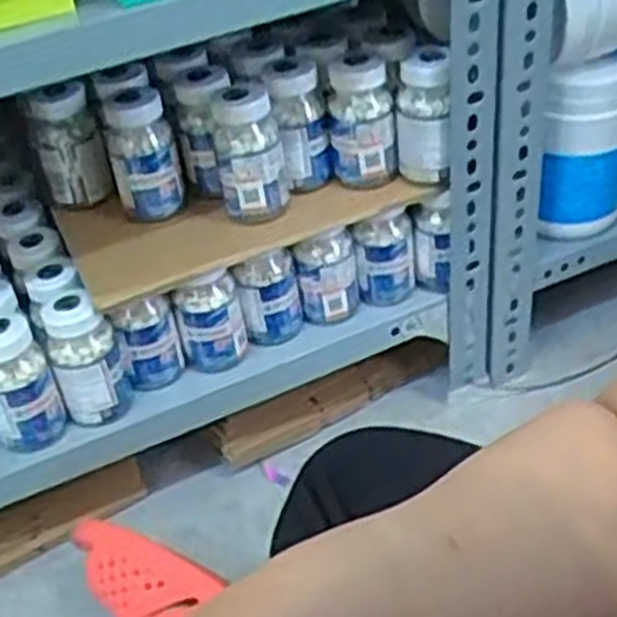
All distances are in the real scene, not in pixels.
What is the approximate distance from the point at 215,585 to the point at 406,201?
31.4 centimetres

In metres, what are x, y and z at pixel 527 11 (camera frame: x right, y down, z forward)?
(0.154, -0.208, 0.640)

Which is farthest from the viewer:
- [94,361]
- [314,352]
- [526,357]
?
[526,357]

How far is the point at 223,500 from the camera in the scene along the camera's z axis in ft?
2.56

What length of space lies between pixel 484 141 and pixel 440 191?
0.167 feet

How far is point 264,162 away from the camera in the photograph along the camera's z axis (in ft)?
2.16

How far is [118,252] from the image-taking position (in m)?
0.68

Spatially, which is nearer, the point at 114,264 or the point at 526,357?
the point at 114,264

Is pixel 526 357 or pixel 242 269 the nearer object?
pixel 242 269

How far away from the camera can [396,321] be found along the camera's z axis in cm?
75.3

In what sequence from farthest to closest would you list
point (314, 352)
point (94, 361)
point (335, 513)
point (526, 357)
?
point (526, 357) → point (314, 352) → point (94, 361) → point (335, 513)

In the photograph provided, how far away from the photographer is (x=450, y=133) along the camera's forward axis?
67.3 centimetres

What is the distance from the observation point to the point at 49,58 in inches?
19.59

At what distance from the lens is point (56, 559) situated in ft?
2.44

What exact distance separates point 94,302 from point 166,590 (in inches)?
7.92

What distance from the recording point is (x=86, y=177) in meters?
0.71

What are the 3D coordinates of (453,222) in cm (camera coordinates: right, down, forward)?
(11.4, -6.9, 72.8)

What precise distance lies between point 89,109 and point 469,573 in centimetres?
53.2

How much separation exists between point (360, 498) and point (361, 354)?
0.20 metres

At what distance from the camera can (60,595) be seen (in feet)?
2.37

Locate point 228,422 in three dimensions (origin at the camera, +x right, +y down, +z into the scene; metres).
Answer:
(-0.065, 0.093, 0.751)

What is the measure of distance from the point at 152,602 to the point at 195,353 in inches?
7.35

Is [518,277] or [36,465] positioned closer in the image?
[36,465]
